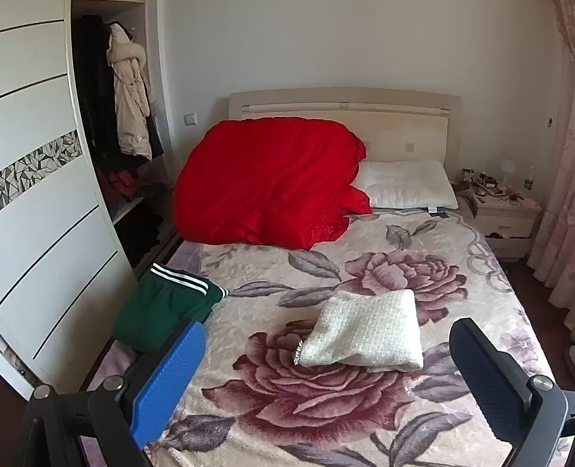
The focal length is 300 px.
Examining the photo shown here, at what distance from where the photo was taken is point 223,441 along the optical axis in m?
0.55

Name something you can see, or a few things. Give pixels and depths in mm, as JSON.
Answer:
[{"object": "folded white knit garment", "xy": [365, 331], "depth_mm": 706}, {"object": "open wardrobe", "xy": [115, 96], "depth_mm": 1420}, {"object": "white pillow", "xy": [405, 184], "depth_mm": 1439}, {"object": "red quilt", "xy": [265, 179], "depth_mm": 1275}, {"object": "floral bed cover", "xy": [323, 435], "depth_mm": 551}, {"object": "nightstand", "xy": [502, 213], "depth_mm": 1389}]

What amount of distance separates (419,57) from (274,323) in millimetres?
1579

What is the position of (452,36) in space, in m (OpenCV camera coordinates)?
(0.908, -1.150, 1.232)

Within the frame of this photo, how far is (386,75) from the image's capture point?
1.46 meters

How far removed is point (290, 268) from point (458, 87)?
142.2cm

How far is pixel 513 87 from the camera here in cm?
126.3

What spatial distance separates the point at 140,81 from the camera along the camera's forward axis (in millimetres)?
1493

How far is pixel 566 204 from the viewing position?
3.432ft

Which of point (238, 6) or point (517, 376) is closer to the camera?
point (517, 376)

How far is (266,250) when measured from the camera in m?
1.22

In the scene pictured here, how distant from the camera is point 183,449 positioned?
0.53 m

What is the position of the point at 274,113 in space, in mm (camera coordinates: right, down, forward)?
(-90, -698, 1639)

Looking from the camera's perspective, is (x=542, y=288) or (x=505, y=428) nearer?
(x=505, y=428)

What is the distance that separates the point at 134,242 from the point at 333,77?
1640 mm

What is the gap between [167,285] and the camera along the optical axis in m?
0.88

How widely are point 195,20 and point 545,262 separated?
269.3 cm

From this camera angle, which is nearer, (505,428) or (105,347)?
(505,428)
